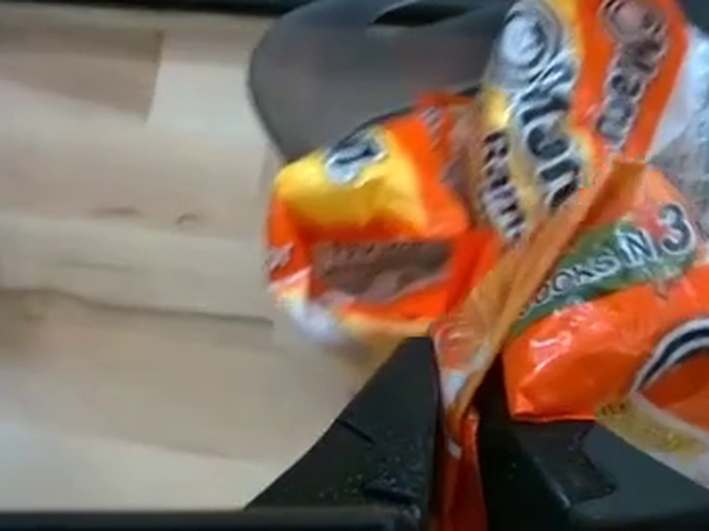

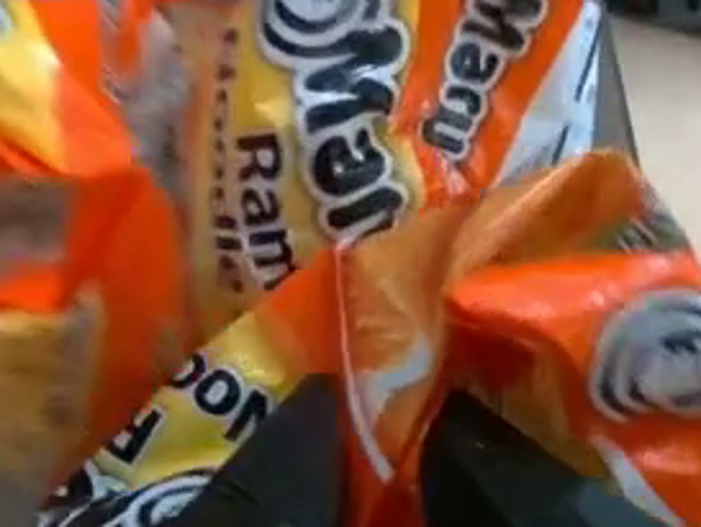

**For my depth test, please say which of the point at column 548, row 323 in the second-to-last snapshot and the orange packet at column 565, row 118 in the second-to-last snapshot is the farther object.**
orange packet at column 565, row 118 in the second-to-last snapshot

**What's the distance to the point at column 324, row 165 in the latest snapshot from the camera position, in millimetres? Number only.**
110

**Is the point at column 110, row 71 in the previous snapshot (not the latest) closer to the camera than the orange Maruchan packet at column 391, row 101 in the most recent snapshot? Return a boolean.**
false

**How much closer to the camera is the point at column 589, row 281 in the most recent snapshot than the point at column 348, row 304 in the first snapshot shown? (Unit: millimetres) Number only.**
65

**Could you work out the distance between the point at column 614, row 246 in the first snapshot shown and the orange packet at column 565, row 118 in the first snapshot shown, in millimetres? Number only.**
49

